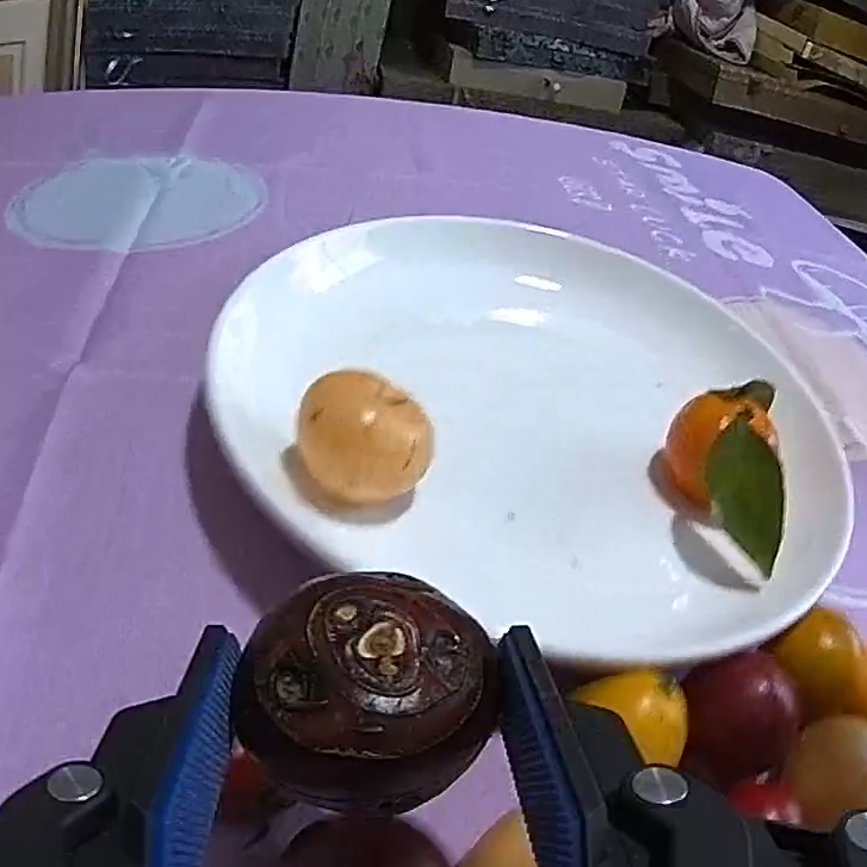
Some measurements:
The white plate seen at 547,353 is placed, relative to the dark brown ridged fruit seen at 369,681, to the right in this shot.
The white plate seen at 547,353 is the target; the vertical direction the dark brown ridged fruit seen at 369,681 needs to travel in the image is up.
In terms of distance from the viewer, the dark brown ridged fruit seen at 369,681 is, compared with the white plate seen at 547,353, closer.
